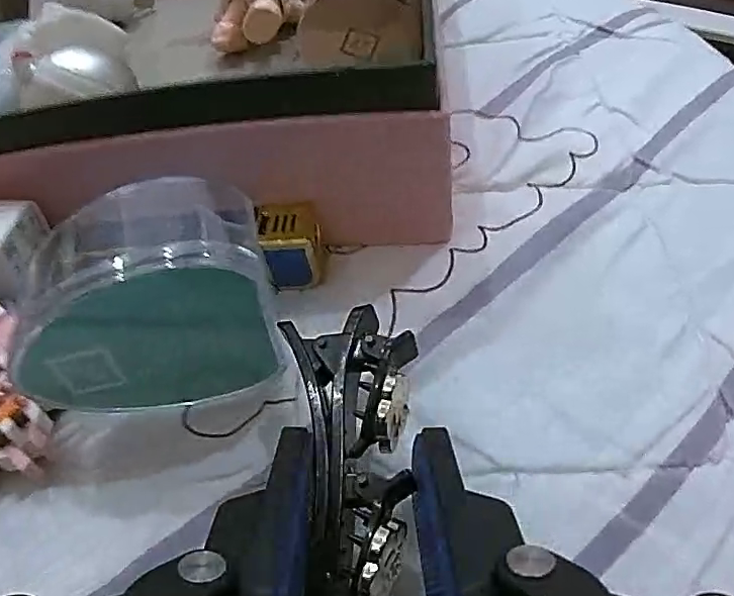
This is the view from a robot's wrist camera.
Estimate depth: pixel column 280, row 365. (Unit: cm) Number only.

15.4

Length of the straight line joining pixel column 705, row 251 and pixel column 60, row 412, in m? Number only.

0.193

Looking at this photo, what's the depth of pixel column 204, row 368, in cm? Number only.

14.4

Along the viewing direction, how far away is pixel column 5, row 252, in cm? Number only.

15.5

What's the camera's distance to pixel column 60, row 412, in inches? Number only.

6.2

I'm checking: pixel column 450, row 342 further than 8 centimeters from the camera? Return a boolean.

True

